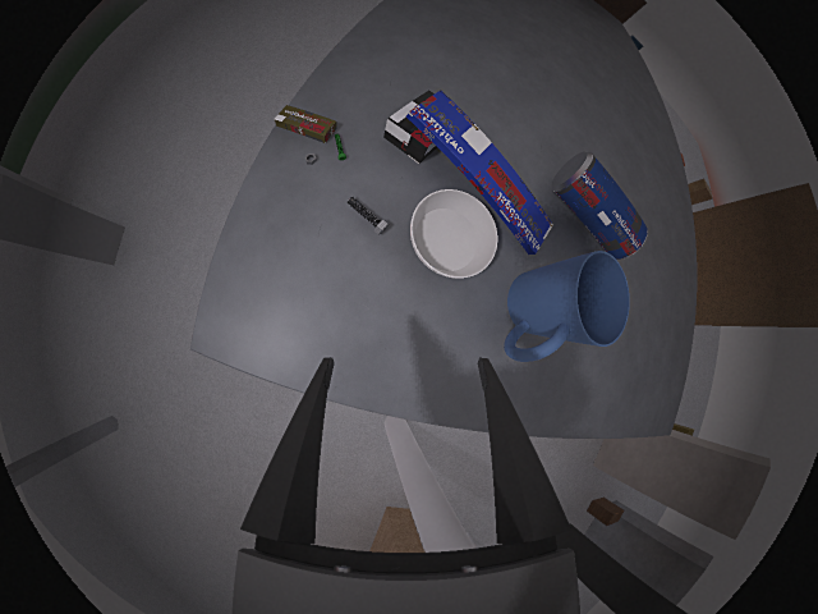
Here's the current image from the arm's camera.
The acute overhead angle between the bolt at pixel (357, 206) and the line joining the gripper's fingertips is 41 deg.
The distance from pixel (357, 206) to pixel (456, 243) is 9.2 centimetres.
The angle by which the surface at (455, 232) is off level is 0 deg.
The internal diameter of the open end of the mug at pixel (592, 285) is 6.8 centimetres.
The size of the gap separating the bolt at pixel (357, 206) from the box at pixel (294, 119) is 6.8 centimetres.
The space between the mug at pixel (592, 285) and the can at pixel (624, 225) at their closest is 8.0 centimetres.
